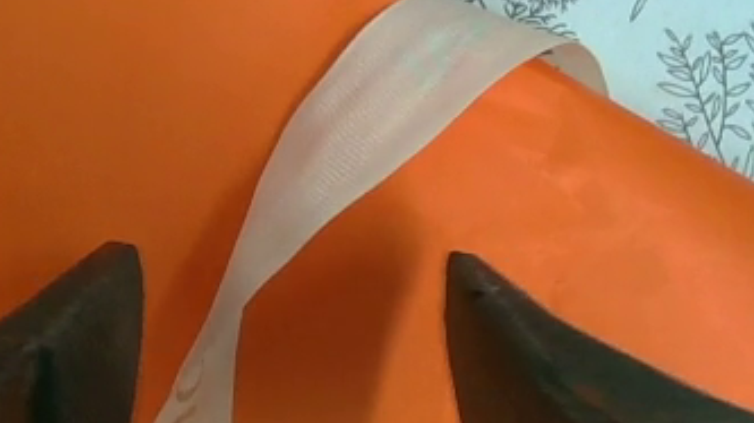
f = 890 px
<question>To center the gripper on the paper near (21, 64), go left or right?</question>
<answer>left</answer>
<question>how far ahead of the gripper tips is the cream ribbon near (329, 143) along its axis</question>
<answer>~0.018 m</answer>
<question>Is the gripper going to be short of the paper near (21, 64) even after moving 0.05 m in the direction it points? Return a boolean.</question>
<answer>false</answer>
